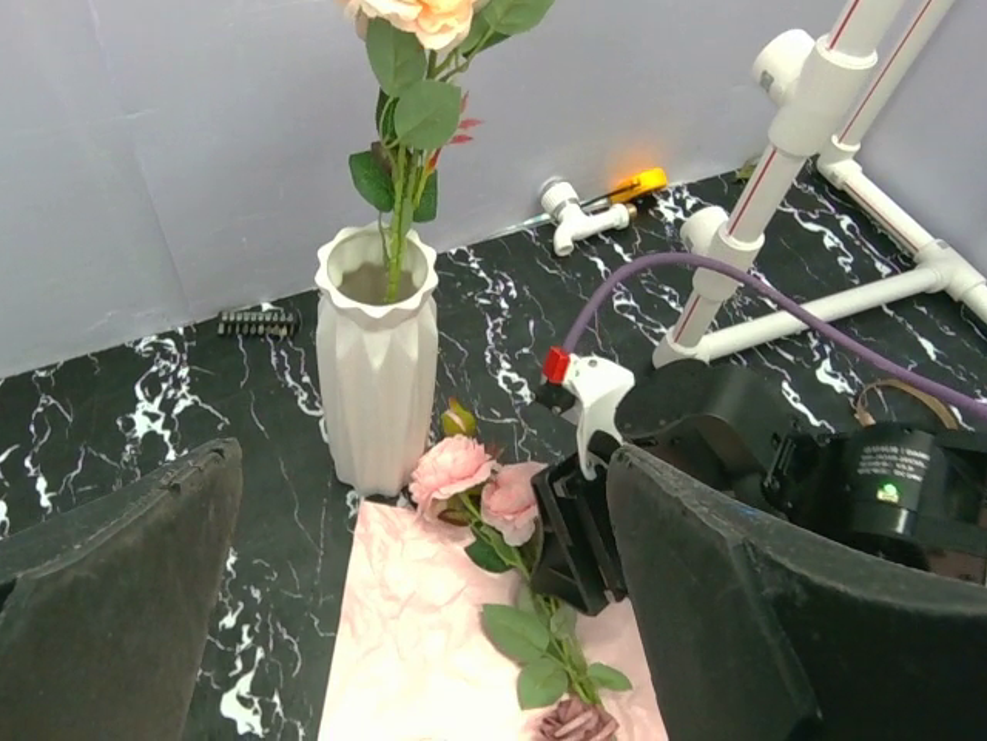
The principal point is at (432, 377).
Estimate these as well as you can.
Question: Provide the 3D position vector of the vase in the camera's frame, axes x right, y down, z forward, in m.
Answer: (-0.031, -0.022, 0.387)

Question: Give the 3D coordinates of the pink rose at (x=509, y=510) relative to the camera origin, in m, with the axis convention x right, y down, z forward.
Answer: (0.058, 0.099, 0.496)

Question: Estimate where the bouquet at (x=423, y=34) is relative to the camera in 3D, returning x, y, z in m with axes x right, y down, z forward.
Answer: (-0.004, -0.154, 0.300)

